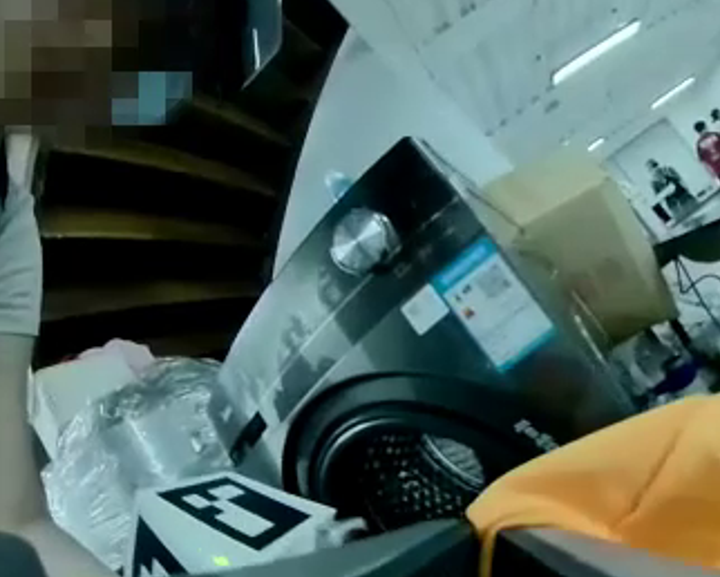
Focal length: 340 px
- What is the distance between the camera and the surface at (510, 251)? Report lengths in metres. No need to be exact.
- 0.30 metres
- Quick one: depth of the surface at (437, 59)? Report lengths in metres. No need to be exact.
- 2.27 metres
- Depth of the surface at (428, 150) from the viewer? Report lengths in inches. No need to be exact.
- 13 inches
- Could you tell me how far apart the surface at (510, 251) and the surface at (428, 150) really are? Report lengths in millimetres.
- 131 millimetres
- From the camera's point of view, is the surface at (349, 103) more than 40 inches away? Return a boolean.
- True
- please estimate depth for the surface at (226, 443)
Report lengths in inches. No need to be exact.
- 23 inches
